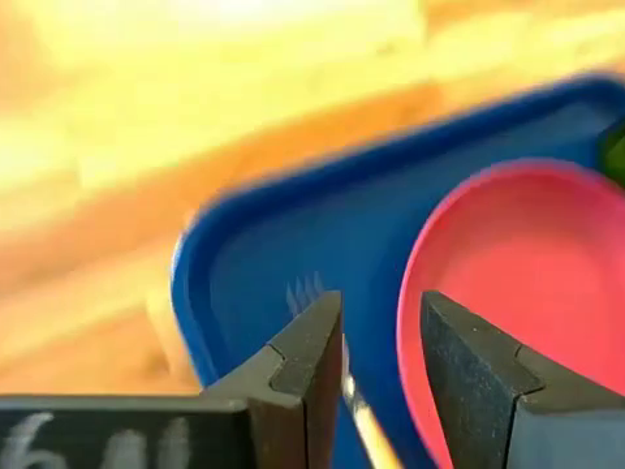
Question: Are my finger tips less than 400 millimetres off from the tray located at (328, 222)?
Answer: yes

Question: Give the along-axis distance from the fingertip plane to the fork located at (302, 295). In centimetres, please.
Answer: 16.1

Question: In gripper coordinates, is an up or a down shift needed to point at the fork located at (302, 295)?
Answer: down

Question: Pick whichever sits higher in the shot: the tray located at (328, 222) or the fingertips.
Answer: the tray located at (328, 222)

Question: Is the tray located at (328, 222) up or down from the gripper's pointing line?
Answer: down

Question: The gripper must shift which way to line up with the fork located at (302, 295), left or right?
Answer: left

